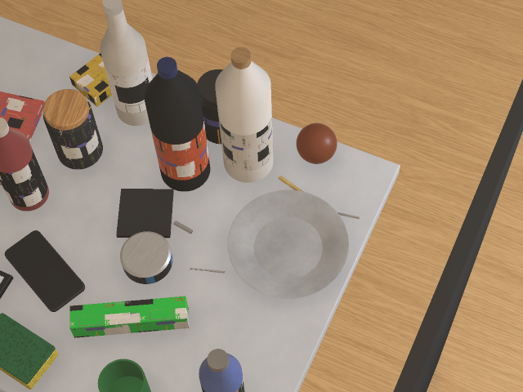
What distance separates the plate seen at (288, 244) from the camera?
Approx. 1.72 m
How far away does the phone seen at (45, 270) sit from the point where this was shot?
Approx. 1.71 m
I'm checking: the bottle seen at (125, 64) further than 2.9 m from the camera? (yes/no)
No
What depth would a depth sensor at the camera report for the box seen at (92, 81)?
Approx. 1.87 m
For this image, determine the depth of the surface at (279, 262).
Approx. 1.71 m
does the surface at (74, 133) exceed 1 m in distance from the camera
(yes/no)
Yes
